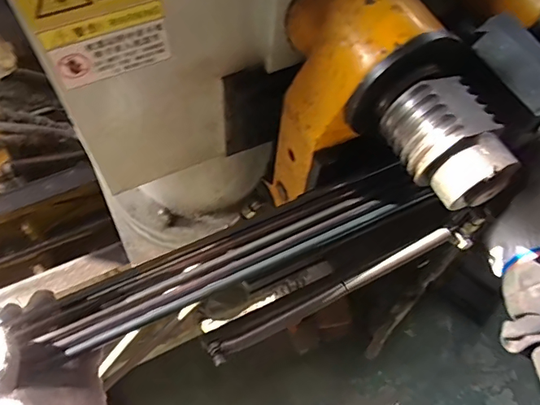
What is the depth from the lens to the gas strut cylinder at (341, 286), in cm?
47.8
